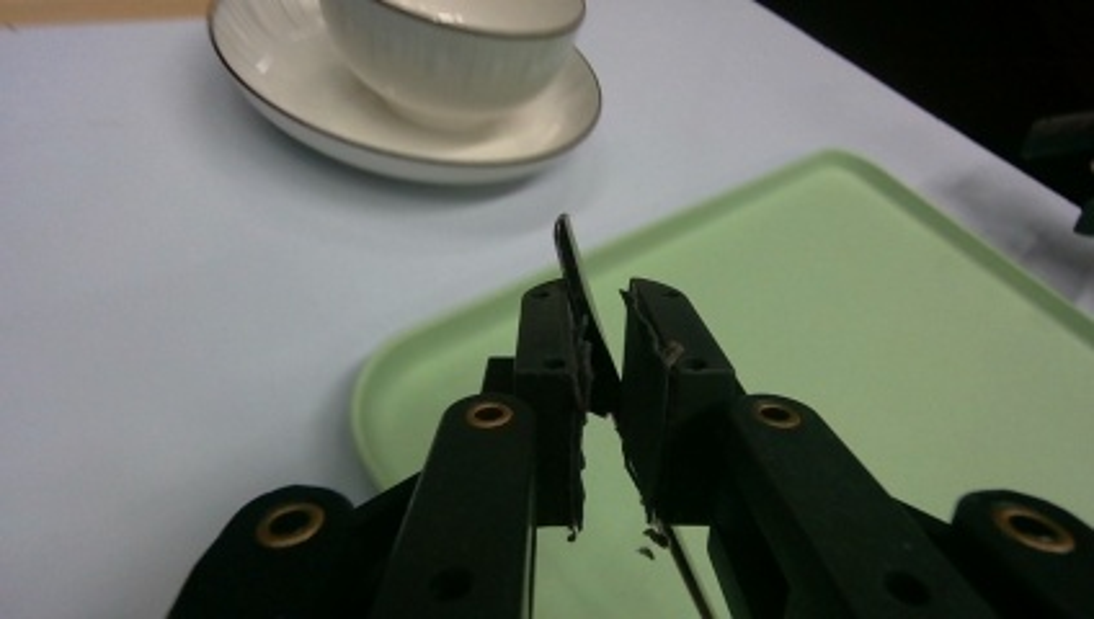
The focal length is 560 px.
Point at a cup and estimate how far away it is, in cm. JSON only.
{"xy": [450, 45], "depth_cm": 20.7}
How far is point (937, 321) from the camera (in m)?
0.295
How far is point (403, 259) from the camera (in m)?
0.219
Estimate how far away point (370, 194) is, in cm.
23.7
